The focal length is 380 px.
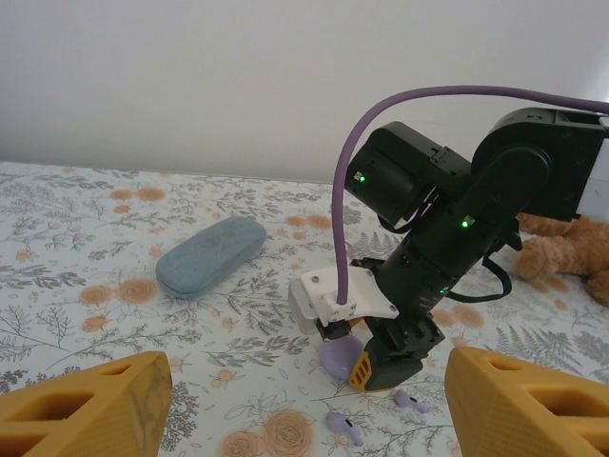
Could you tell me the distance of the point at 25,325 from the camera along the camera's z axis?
1.152ft

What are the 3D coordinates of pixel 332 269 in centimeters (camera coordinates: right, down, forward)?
(2.7, 3.4, 31.4)

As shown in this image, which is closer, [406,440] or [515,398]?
[515,398]

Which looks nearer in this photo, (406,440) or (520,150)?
(520,150)

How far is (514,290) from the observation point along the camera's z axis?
55.3 cm

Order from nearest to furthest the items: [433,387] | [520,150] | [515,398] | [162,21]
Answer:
[515,398] < [520,150] < [433,387] < [162,21]

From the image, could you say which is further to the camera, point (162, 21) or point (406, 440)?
point (162, 21)

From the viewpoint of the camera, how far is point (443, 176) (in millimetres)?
274

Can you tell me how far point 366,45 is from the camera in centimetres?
64.2

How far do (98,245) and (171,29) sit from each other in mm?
345

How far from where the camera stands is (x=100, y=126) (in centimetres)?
62.6

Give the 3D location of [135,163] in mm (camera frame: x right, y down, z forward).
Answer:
(-298, -118, 673)

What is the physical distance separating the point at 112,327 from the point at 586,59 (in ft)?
3.126

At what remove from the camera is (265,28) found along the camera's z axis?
0.592 meters

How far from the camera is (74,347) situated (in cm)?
34.3

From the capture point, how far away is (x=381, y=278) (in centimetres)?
32.6

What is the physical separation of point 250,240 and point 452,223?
0.265 meters

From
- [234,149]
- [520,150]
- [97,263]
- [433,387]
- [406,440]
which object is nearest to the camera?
[520,150]

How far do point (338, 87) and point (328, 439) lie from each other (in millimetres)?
565

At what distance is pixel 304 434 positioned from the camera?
32.0 centimetres

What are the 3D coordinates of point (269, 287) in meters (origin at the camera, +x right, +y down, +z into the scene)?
(-0.037, 0.071, 0.458)

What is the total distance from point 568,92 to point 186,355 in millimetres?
896

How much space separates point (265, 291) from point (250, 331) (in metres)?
0.063
